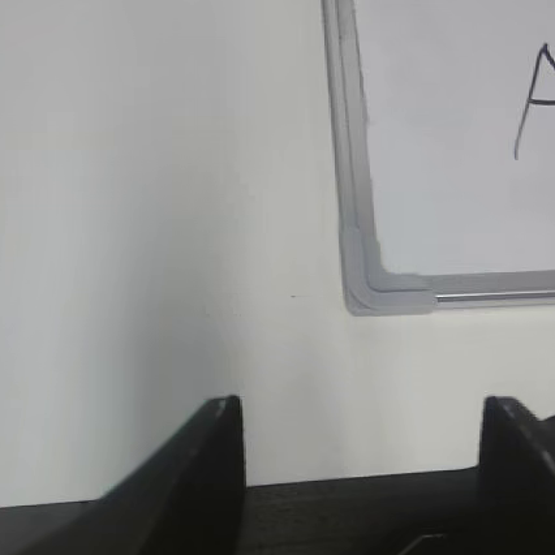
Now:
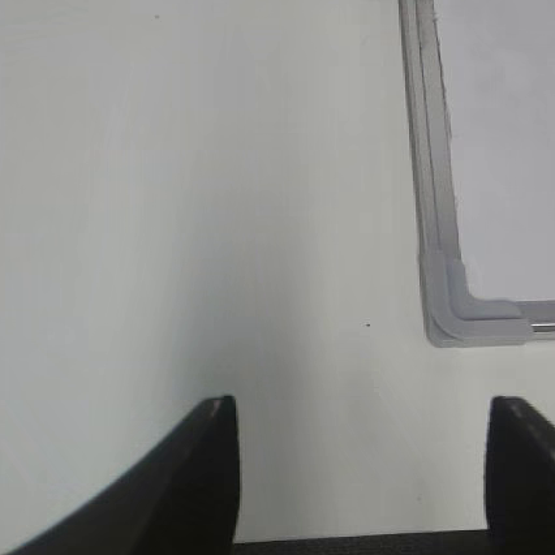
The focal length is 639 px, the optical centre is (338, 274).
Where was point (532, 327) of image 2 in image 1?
[436, 298]
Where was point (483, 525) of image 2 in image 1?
[392, 471]
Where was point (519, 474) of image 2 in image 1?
on the gripper
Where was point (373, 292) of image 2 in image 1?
[296, 267]
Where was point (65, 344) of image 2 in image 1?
[0, 317]
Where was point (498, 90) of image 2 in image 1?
[411, 81]
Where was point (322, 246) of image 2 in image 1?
[249, 224]
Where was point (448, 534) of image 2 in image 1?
[361, 480]
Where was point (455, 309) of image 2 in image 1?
[370, 282]
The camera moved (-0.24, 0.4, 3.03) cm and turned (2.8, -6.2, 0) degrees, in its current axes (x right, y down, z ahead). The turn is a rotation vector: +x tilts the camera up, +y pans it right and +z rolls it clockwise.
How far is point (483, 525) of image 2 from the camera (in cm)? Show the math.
Same point in image 1: (392, 471)
Lens distortion: small
With the camera's turn undone = (392, 471) rotated by (-2.8, 6.2, 0) degrees = (464, 509)
Shift in x = 464 − 483 = -19 px
Pixels from centre = 464 − 338 = 126 px
Depth = (focal length × move right − pixels from centre × move ahead) / shift = (639 × (-0.24) − 126 × 3.03) / (-19) = (-153.36 − 381.78) / (-19) = -535.14 / (-19) = 28.2 cm
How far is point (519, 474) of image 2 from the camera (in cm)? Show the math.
Same point in image 1: it moves with the camera, so can't triangulate
Depth ≈ 9.8 cm
